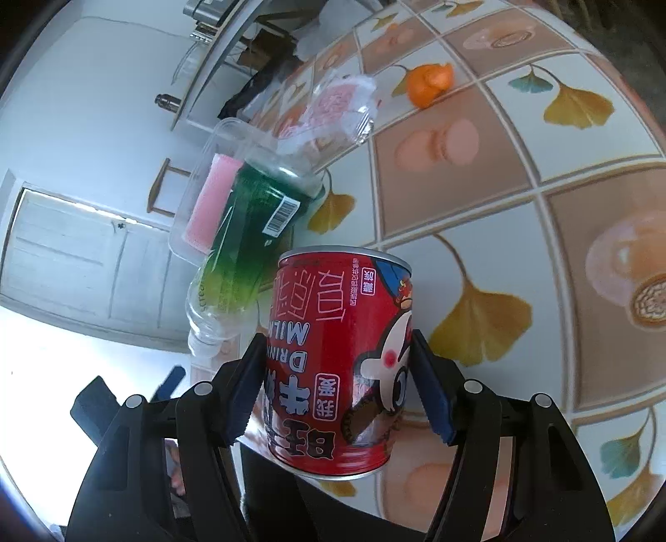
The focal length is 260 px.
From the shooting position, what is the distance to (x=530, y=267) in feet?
0.27

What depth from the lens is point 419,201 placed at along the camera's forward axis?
129mm

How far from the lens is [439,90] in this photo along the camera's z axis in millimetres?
128

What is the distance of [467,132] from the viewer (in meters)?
0.11

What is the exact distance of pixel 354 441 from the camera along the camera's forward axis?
0.08 metres

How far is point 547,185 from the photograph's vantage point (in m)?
0.08

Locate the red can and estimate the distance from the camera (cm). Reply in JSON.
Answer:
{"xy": [339, 362], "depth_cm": 8.1}

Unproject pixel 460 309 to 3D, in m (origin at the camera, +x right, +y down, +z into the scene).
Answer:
(0.052, 0.014, 0.101)

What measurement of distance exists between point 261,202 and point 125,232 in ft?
6.53

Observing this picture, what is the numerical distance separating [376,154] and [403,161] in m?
0.03

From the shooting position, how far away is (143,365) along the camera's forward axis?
4.238 feet

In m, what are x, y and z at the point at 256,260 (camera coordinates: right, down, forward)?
(-0.070, -0.014, 0.211)

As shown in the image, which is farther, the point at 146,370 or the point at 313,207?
the point at 146,370

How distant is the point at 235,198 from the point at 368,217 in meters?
0.10

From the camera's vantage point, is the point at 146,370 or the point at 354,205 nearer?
the point at 354,205

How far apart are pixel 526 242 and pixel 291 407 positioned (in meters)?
0.11

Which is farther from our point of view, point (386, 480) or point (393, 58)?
point (393, 58)

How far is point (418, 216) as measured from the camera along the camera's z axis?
12.8 cm
